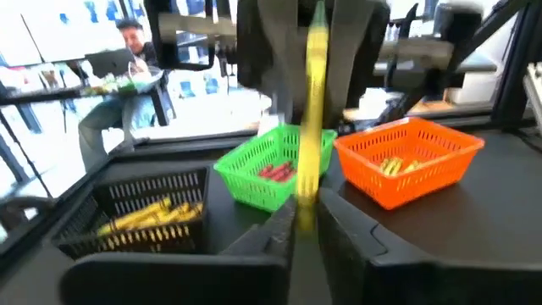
Find the distance between the spot at pixel (519, 140) and the camera.
=> Depth: 44 centimetres.
camera to the crayon near (306, 191) distance pls
=> Roughly 10 centimetres.
Please report how much more distance separates the camera from the spot at pixel (11, 148) than from the spot at pixel (70, 87).
=> 61 centimetres more distance.
Which of these is closer to the viewer: the spot at pixel (168, 30) or the spot at pixel (58, 235)?
=> The spot at pixel (168, 30), by the look of it.
Is the camera closer to the spot at pixel (279, 19) than to the spot at pixel (92, 74)? Yes or no?
=> Yes
Between the spot at pixel (70, 87) and the spot at pixel (519, 140), how far is it?
=> roughly 210 centimetres
